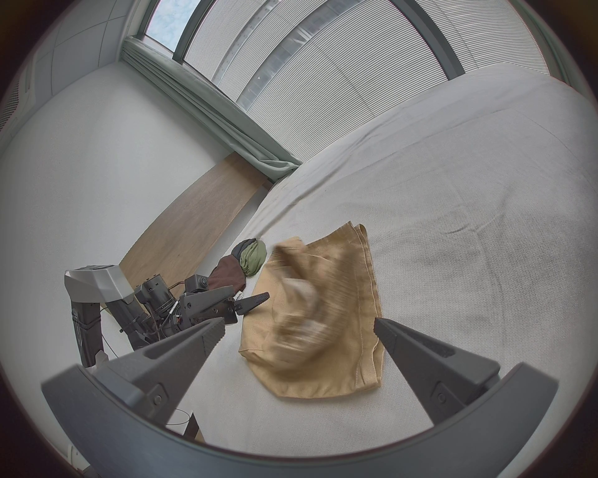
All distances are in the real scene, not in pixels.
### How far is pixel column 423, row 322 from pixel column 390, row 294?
2.1 inches

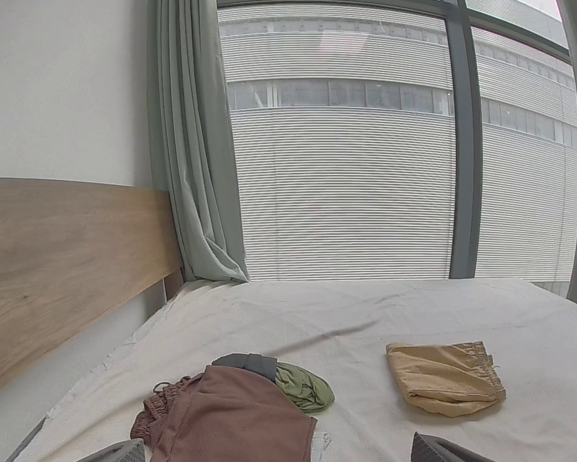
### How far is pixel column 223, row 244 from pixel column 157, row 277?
15.0 inches

